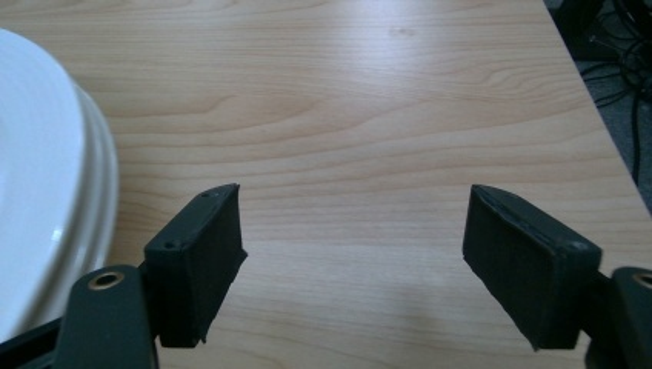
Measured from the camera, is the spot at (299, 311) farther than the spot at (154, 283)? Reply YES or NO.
YES.
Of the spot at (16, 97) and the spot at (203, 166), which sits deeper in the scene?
Seen from the camera, of the spot at (16, 97) and the spot at (203, 166) the further one is the spot at (203, 166).
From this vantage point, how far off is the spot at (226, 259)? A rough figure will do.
The estimated depth of the spot at (226, 259) from the camera is 0.09 m.
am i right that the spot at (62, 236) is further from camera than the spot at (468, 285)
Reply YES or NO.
NO.
